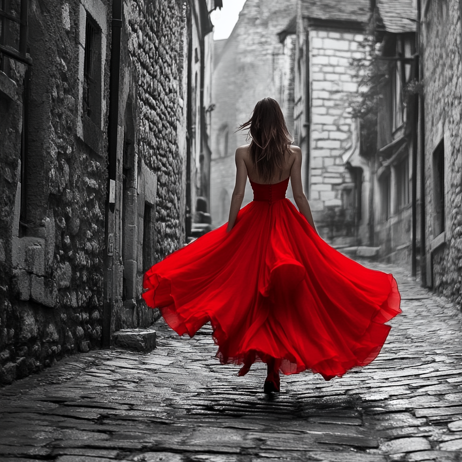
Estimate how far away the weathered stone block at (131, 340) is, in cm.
634.8
